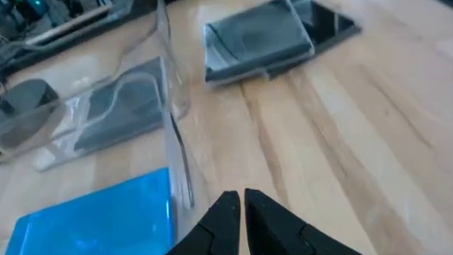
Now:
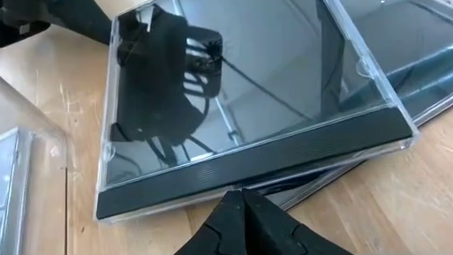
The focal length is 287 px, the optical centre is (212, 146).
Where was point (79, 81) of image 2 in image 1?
[184, 44]
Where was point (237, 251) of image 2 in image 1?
on the gripper
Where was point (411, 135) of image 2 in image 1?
[310, 48]
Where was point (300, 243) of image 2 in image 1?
on the gripper
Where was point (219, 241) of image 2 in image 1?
on the gripper
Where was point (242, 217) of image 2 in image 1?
on the gripper
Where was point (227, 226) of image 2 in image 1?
on the gripper
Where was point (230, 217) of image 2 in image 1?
on the gripper
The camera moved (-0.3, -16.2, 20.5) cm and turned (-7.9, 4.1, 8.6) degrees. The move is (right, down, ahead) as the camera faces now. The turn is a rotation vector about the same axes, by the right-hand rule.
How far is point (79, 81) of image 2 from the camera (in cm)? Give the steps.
In image 1: (184, 44)
Lens distortion: small
With the camera's turn undone = (184, 44) rotated by (7.9, -4.1, -8.6) degrees = (142, 3)
Parallax in y = 3 − 81 = -78 px
Pixels from centre = 3 − 146 = -143 px
Depth = (focal length × move down − pixels from centre × move ahead) / parallax = (287 × (-16.2) − (-143) × 20.5) / (-78) = (-4649.4 − (-2931.5)) / (-78) = -1717.9 / (-78) = 22.0 cm
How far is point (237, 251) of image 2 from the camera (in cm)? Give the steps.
In image 1: it moves with the camera, so can't triangulate
Depth ≈ 6.2 cm
